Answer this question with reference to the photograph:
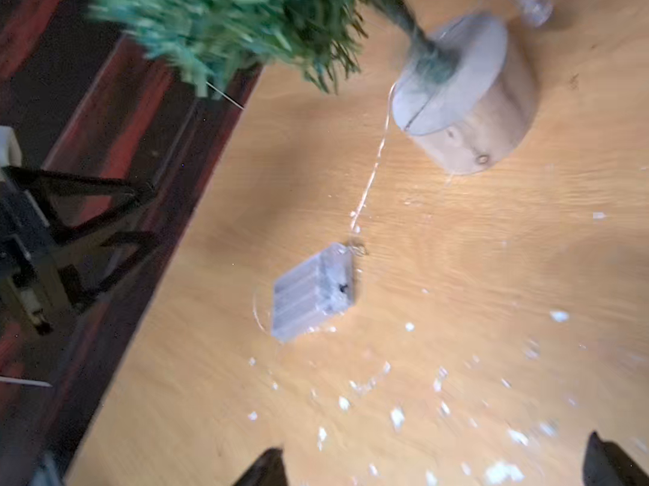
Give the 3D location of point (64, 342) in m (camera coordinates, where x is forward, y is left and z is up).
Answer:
(0.669, 0.338, -0.127)

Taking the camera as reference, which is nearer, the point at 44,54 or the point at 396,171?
the point at 396,171

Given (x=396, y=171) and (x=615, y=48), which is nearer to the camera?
(x=615, y=48)

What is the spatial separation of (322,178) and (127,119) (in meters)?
0.389

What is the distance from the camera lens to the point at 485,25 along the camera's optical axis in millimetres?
250

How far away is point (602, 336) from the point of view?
17.4 centimetres

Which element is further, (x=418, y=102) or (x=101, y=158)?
(x=101, y=158)

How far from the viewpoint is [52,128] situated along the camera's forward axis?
637 millimetres

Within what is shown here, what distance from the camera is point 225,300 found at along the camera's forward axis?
0.473 meters

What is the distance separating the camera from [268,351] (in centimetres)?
38.1

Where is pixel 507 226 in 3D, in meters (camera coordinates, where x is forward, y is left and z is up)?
(0.238, -0.117, 0.010)

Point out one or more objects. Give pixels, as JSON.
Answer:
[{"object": "wire", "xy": [373, 173]}]

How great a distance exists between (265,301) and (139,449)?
208 mm

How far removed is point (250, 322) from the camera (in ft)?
1.382

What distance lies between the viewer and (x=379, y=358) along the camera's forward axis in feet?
0.924

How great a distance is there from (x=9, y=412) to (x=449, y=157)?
2.149 feet

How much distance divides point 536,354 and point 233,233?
394 mm

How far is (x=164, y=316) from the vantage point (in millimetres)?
572
